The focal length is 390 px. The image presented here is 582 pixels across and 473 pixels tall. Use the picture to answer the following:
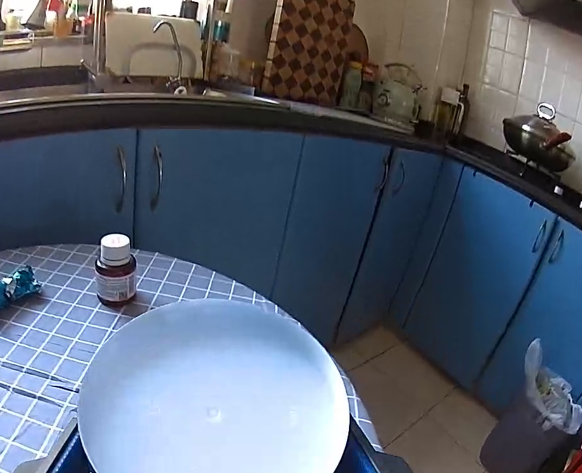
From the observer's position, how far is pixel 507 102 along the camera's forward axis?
5.150ft

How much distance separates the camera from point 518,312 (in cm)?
116.3

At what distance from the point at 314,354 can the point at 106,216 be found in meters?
0.596

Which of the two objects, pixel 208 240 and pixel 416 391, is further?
pixel 416 391

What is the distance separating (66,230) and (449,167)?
1.226m

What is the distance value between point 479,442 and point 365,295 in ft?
2.195

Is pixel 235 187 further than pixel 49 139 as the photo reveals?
Yes

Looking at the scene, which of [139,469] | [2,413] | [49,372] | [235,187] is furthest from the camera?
[235,187]

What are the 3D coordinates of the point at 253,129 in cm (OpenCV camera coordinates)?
(-6.5, -21.1, 74.9)

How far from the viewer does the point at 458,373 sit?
134.5cm

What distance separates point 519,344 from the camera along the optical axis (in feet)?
3.804

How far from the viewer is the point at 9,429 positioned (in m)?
0.210

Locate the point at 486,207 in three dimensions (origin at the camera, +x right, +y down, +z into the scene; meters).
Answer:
(0.674, -0.129, 1.229)

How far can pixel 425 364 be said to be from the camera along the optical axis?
144.4 centimetres

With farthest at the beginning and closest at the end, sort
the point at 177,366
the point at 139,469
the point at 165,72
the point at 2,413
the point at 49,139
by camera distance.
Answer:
1. the point at 165,72
2. the point at 49,139
3. the point at 2,413
4. the point at 177,366
5. the point at 139,469

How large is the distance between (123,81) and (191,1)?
1.266 feet

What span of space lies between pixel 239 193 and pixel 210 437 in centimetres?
72.6

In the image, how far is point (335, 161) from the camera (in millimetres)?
951

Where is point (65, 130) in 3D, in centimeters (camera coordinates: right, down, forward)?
(-32.4, -17.7, 50.6)

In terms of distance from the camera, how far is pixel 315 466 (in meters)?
0.079

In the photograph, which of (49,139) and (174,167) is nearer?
(49,139)

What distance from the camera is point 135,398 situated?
0.277ft

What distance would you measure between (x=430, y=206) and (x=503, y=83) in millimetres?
830
